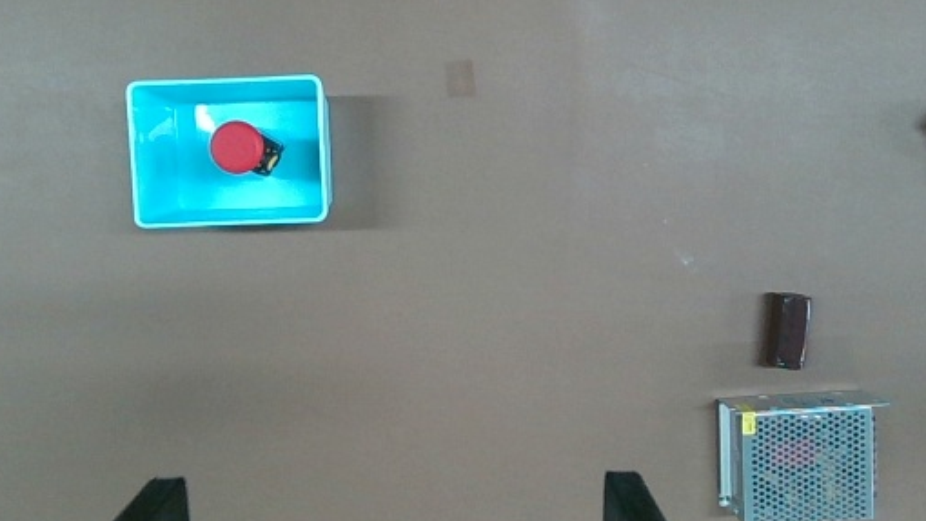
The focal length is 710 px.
> For a student exercise: find the displacement, in the gripper frame, from the fingertips to the red button. In centimeters, please. Round it. Spell it out.
left: fourteen centimetres; up: nine centimetres; forward: thirty-six centimetres
